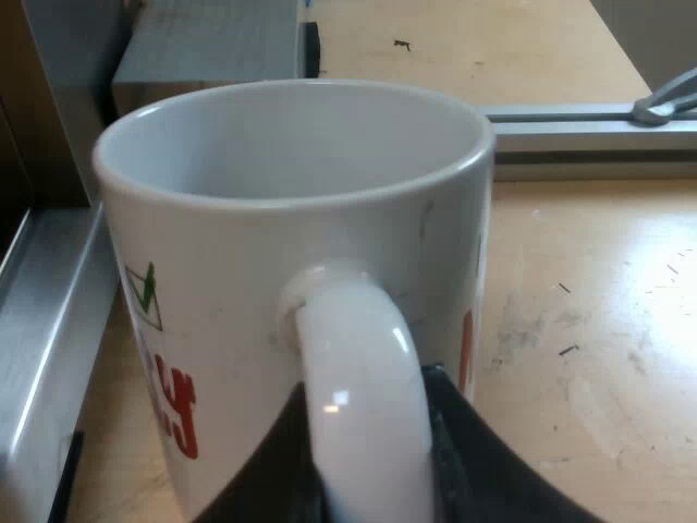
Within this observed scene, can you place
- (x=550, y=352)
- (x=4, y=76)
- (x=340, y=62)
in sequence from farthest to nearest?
1. (x=340, y=62)
2. (x=550, y=352)
3. (x=4, y=76)

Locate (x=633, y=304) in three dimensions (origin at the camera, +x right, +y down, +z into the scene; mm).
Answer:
(122, 14, 299)

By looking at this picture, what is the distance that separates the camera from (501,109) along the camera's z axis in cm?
36.1

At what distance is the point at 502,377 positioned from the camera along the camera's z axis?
26.9 centimetres

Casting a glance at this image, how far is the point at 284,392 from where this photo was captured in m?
0.12

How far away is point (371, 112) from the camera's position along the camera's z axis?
0.16 meters

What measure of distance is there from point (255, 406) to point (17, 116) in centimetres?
17.4

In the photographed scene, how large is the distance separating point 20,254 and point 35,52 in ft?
0.23

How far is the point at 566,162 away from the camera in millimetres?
359

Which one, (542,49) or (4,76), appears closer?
(4,76)

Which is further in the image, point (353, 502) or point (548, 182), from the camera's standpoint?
point (548, 182)

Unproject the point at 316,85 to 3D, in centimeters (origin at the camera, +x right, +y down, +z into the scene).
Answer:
(-1.0, -4.6, 16.5)

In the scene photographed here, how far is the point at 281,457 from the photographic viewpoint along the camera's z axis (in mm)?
80

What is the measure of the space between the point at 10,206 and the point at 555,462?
22.4 cm

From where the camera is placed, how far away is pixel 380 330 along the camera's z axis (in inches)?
3.67

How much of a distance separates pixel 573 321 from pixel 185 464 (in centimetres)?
19.8

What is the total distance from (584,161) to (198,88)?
20.4 centimetres

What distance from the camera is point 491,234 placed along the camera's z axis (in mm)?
333

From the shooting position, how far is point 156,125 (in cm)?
15.1

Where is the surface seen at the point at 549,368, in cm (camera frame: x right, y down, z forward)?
(7.8, 3.9, 27.3)

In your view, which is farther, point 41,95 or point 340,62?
point 340,62

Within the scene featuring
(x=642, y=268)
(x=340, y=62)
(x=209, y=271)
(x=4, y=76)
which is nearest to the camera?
(x=209, y=271)

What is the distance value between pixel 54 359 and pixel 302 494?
0.552 ft
